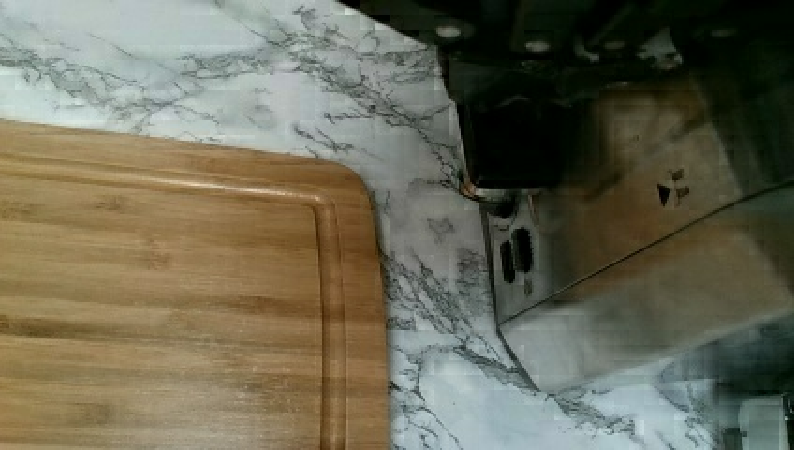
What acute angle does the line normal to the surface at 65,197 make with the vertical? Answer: approximately 1°
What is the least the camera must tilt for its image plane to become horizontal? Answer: approximately 22°
